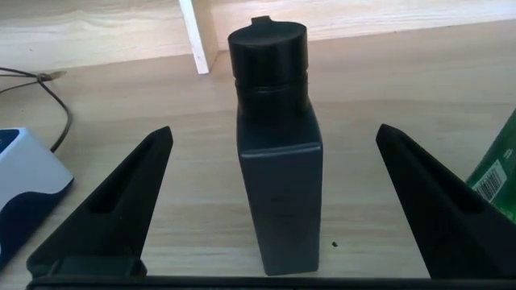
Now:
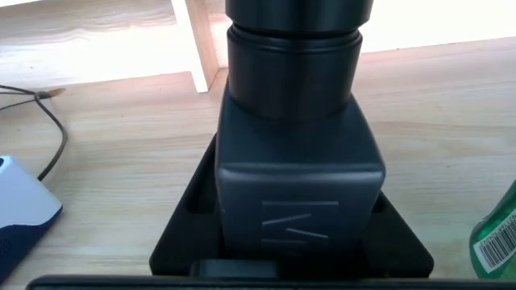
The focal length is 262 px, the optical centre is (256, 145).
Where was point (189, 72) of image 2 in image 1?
[191, 55]
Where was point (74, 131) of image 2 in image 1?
[79, 111]
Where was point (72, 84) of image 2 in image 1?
[73, 66]
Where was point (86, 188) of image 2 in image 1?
[95, 162]
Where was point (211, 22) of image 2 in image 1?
[212, 4]
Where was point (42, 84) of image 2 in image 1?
[42, 67]
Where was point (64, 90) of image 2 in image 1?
[65, 73]
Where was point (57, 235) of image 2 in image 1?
[70, 204]
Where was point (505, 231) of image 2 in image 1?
[485, 182]
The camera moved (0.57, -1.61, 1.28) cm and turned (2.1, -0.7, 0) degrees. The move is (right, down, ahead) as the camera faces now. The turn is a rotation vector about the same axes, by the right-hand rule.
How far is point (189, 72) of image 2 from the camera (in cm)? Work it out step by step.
Same point in image 1: (191, 55)
Lens distortion: small
With the camera's turn undone = (191, 55) rotated by (-2.1, 0.7, 0) degrees = (195, 66)
Shift in x = 195 − 189 = 6 px, too small to triangulate
Depth by eye ≈ 50.3 cm
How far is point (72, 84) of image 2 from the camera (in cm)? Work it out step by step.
Same point in image 1: (73, 66)
Lens distortion: small
With the camera's turn undone = (73, 66) rotated by (-2.1, 0.7, 0) degrees = (80, 77)
Shift in x = 80 − 72 = 8 px, too small to triangulate
Depth by eye ≈ 55.3 cm
